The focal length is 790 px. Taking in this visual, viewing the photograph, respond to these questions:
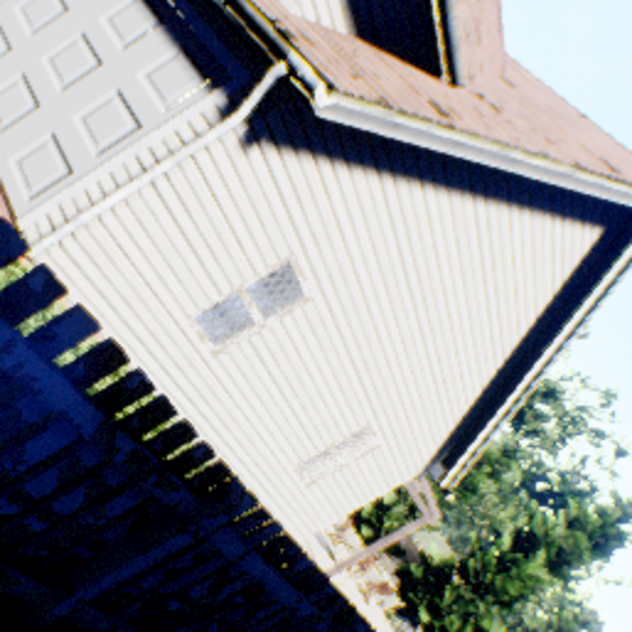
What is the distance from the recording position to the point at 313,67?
26.8 ft

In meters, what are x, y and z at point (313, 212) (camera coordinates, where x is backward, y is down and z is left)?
(-9.71, -1.20, 0.08)

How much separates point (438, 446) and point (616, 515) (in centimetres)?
2980

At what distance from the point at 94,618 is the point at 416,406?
36.6 feet

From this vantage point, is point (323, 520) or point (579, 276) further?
point (323, 520)

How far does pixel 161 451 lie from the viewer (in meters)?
3.00

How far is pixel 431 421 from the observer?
597 inches

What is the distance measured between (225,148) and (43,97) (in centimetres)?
300

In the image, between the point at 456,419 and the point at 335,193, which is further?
the point at 456,419

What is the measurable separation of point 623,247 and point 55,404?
39.2ft

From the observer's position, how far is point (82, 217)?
26.6 ft

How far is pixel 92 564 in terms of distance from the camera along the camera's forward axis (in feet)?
11.1

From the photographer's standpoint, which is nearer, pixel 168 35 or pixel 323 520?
pixel 168 35

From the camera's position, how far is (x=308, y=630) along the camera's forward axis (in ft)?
17.8

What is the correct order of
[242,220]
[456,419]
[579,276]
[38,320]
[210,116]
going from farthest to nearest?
[456,419] → [579,276] → [242,220] → [210,116] → [38,320]

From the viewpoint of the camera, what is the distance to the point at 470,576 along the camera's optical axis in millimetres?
41358

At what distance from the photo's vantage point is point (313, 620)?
5175 millimetres

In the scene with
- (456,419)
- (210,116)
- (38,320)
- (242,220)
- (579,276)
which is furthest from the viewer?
(456,419)

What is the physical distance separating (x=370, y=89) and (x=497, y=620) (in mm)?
38301

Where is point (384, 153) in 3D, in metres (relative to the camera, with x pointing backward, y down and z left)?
(-9.63, -1.83, -0.72)

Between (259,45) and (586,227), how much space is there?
633cm

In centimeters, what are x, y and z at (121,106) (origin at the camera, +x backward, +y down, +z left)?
(-919, -242, 229)

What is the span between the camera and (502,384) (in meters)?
15.3
